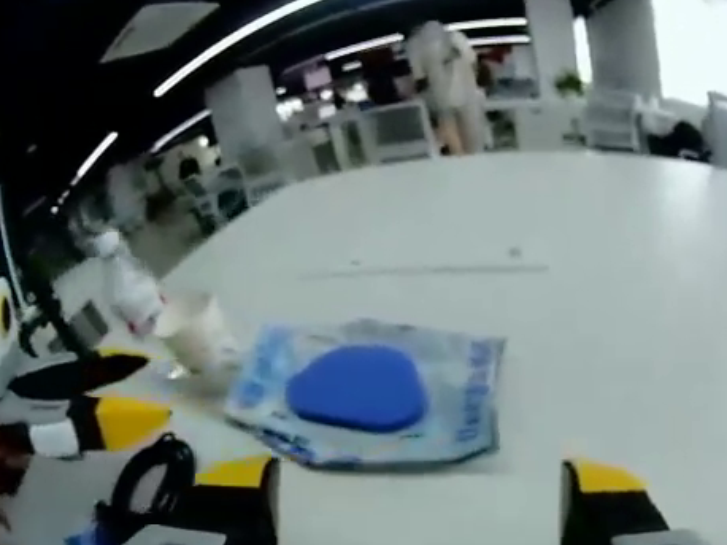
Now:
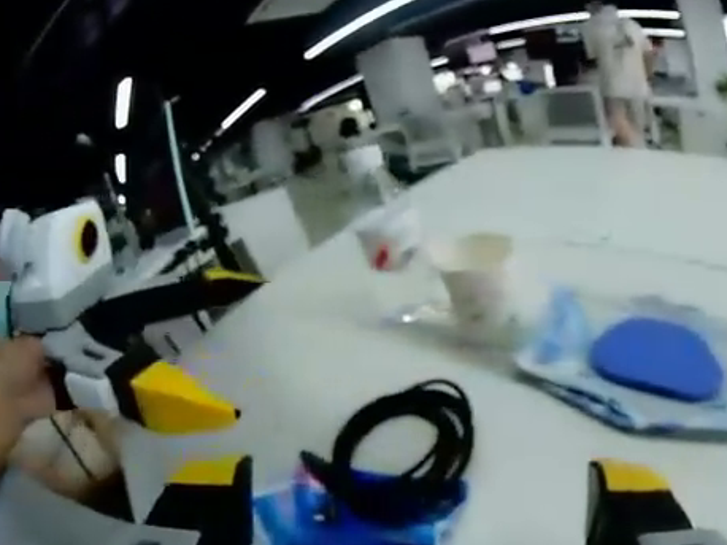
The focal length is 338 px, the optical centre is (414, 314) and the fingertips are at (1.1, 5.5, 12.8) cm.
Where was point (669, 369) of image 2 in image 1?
[362, 399]
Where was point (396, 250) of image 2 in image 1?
[139, 318]
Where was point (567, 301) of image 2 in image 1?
[279, 340]
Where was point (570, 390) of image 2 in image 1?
[265, 431]
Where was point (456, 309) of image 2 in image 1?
[184, 365]
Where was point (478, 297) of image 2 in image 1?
[192, 353]
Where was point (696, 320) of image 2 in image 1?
[410, 338]
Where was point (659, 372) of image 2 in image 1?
[351, 404]
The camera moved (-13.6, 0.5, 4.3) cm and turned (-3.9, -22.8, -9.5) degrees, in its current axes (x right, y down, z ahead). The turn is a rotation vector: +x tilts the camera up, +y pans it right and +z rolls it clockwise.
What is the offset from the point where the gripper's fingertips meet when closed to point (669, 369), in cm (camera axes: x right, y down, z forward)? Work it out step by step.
Match in image 1: (362, 399)
Lens distortion: too large to triangulate
Depth by eye ≈ 18.9 cm
Right of the camera ≈ 18.2 cm
Down from the camera ≈ 3.9 cm
Offset = (right, down, depth) − fingertips = (18.2, 3.9, 18.9) − (1.1, 5.5, 12.8) = (17.1, -1.6, 6.1) cm
If I closed now, would that point be between the fingertips? no
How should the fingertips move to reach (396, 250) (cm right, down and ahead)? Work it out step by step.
Match in image 1: (139, 318)
Lens distortion: too large to triangulate
Depth by eye ≈ 30.1 cm
Right of the camera = (x − centre x) × depth ÷ focal length = (396 − 414) × 30.1 ÷ 338 = -1.6 cm
Down from the camera = (y − centre y) × depth ÷ focal length = (250 − 314) × 30.1 ÷ 338 = -5.7 cm
Offset = (right, down, depth) − fingertips = (-1.6, -5.7, 30.1) − (1.1, 5.5, 12.8) = (-2.7, -11.2, 17.3) cm
If I closed now, would that point be between the fingertips? no
